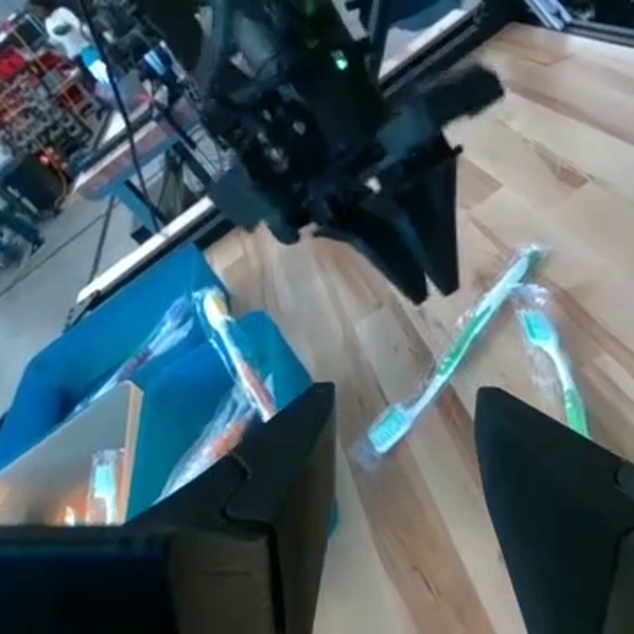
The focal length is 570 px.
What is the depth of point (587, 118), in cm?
49.9
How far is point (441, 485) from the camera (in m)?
0.338
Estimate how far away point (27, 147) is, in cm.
520.3
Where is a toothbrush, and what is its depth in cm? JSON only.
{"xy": [400, 414], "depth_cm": 38.7}
